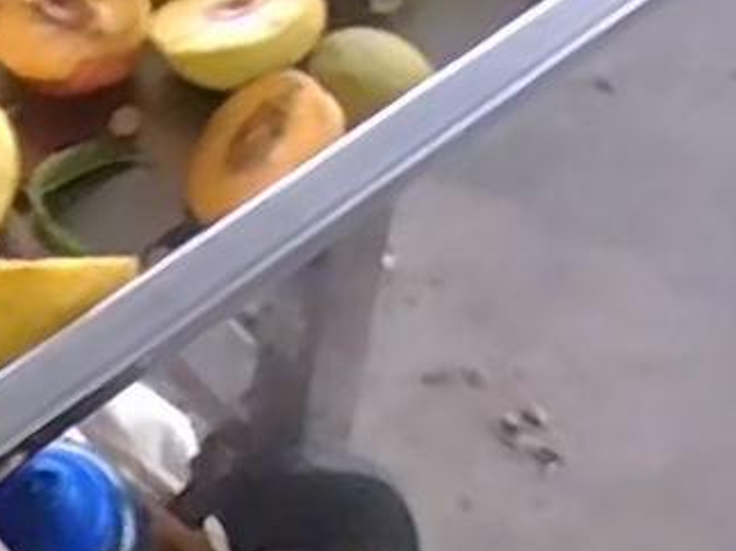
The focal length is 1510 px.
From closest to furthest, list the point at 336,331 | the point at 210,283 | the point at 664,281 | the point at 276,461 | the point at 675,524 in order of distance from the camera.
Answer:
the point at 210,283 → the point at 336,331 → the point at 276,461 → the point at 675,524 → the point at 664,281

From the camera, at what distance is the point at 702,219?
114.8 centimetres

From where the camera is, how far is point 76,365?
42.9 centimetres

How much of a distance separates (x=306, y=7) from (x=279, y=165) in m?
0.069

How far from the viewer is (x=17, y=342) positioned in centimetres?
44.8

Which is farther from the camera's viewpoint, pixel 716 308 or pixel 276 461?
pixel 716 308

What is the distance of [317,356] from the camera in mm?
663

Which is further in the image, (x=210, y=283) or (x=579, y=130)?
(x=579, y=130)

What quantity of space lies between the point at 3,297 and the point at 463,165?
25.99 inches

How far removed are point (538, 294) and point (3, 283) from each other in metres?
0.639

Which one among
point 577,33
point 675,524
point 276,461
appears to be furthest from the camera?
point 675,524

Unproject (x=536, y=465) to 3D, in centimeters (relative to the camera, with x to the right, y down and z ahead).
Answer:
(10.3, 11.7, 95.1)

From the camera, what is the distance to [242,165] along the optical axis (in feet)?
1.661

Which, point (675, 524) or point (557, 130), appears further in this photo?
point (557, 130)

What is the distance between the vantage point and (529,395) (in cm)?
98.4

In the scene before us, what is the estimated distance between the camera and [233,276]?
0.453 metres

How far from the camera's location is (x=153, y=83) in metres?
0.565

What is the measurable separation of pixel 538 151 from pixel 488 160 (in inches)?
1.95

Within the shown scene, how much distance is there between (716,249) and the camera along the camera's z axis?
1.140 metres

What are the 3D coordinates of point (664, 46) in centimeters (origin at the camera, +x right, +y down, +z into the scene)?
(22.2, -17.2, 115.5)

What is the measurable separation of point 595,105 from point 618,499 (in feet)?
1.118

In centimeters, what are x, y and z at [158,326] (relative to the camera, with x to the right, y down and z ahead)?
(-6.1, 1.5, 43.8)

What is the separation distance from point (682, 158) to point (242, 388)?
0.495 metres
